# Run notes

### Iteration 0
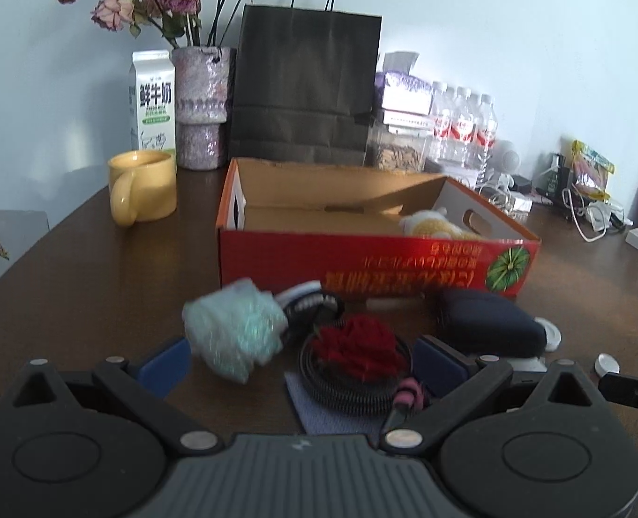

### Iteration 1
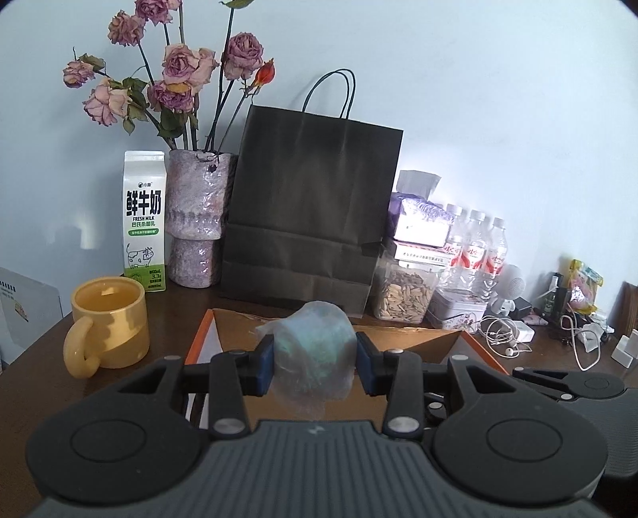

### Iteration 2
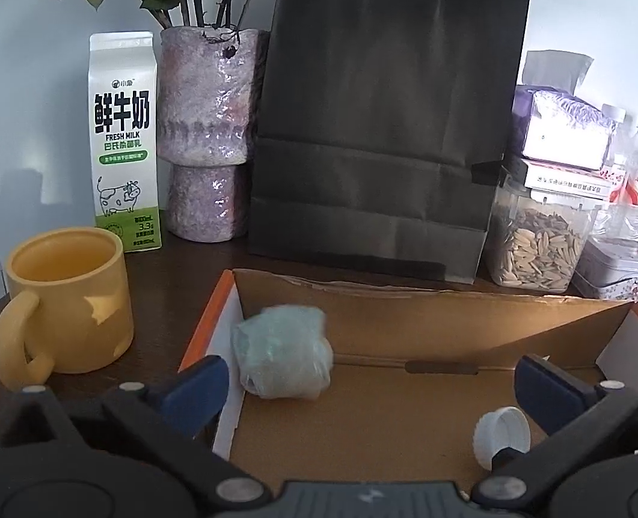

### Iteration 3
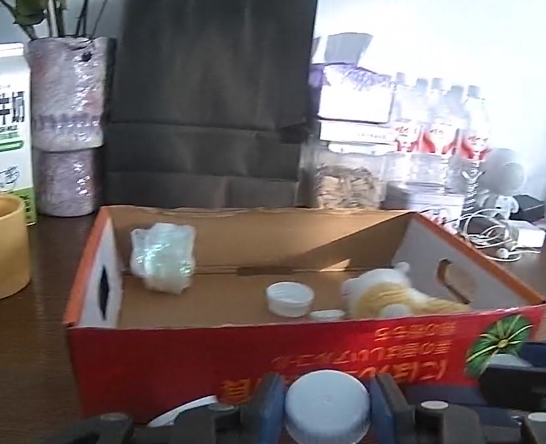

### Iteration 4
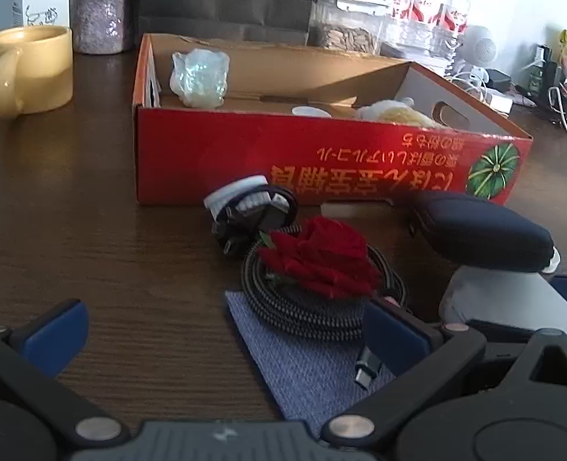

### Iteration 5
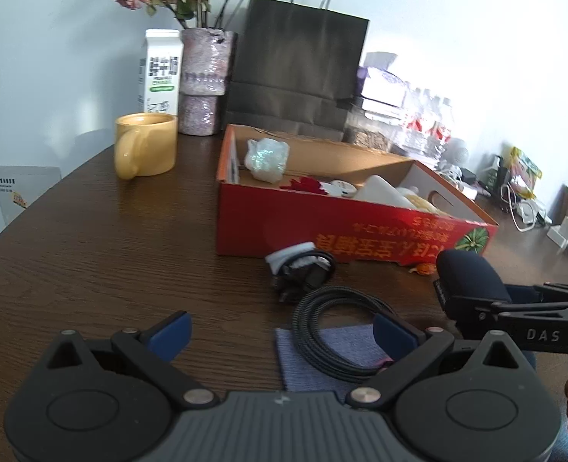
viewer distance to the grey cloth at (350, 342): 7.5 inches
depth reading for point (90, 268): 8.0 inches
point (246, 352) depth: 6.9 inches
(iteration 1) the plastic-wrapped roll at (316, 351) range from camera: 5.1 inches
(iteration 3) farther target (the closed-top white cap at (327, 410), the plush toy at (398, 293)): the plush toy
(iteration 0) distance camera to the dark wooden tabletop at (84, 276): 11.8 inches
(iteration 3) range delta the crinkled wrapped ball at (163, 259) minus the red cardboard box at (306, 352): 5.6 inches
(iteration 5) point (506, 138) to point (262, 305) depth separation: 18.8 inches
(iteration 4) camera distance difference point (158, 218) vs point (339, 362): 2.9 inches
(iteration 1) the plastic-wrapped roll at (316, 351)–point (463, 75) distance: 25.5 inches
